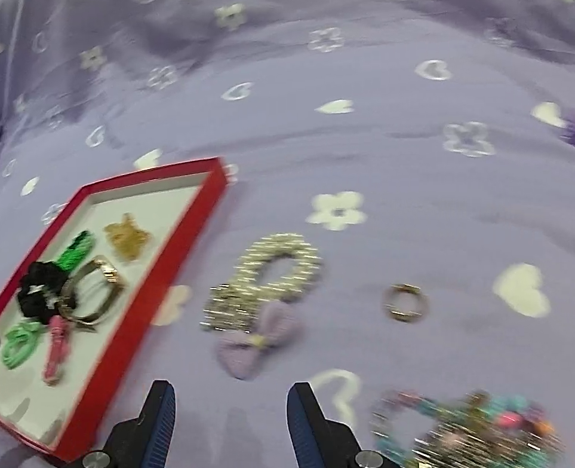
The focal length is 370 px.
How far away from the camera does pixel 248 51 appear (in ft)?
1.570

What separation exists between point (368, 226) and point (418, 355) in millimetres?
104

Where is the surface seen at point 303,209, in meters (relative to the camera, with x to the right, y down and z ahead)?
(0.013, -0.020, 0.292)

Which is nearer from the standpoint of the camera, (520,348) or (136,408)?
(520,348)

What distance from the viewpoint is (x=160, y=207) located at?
360 millimetres

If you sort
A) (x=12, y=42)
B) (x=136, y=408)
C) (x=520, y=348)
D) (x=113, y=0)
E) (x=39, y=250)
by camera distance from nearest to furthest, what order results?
(x=520, y=348) < (x=136, y=408) < (x=39, y=250) < (x=113, y=0) < (x=12, y=42)

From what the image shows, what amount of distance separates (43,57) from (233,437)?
68.9 centimetres

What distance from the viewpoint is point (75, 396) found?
0.211 meters

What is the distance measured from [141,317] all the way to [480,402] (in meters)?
0.216

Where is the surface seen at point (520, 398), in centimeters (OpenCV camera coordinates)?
(12.3, 7.5, 14.7)

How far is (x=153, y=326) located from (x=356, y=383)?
146 millimetres

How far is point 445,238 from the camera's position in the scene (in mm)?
236

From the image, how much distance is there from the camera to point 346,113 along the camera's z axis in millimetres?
365

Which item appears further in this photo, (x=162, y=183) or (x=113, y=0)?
(x=113, y=0)

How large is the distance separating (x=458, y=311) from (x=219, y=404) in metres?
0.148

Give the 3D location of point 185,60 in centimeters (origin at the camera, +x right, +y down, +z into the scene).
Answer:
(-14.1, -26.7, 49.7)

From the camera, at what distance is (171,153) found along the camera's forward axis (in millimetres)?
437

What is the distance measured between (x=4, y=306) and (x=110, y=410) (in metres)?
0.220

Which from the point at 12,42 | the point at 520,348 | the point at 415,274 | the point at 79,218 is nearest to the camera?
the point at 520,348

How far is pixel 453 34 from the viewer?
0.402 meters

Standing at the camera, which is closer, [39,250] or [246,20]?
[39,250]

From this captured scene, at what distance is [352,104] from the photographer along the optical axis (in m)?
0.373

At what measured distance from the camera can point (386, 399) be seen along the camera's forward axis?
6.61 inches
